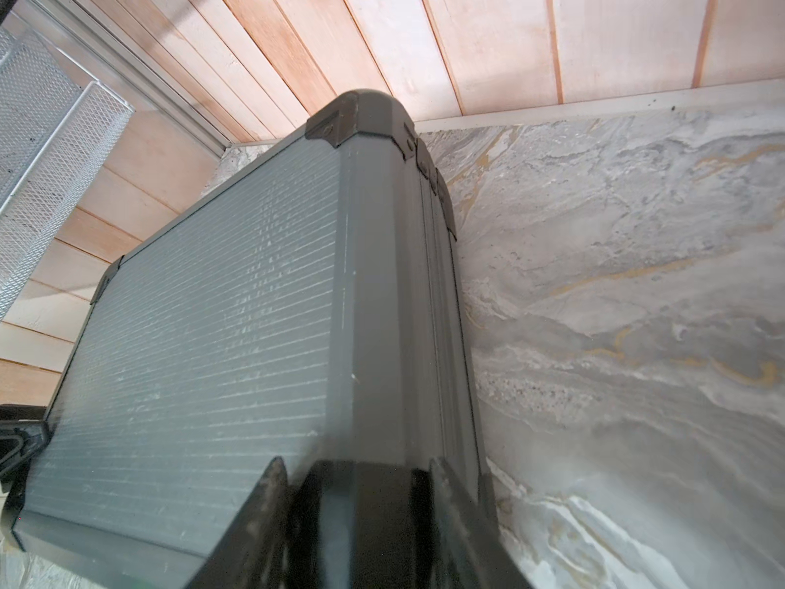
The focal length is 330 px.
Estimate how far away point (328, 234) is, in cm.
12.8
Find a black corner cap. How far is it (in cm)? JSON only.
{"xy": [362, 111], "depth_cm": 14.9}
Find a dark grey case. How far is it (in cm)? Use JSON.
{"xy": [270, 336], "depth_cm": 12.7}
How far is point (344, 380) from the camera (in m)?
0.094
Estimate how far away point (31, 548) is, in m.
0.198
